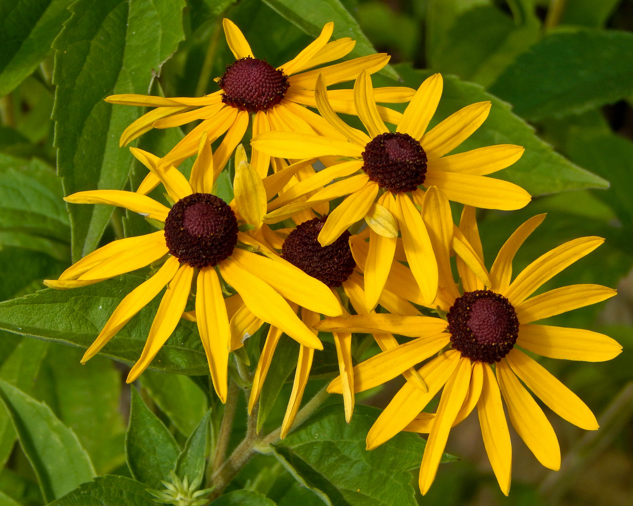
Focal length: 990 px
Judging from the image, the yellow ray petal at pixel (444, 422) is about 2.9 cm long.
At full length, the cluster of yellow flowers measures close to 12.3 cm.
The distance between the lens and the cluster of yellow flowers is 20.5 cm.
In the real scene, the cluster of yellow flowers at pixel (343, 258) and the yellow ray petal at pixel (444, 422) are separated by 4.0 cm, point to point.
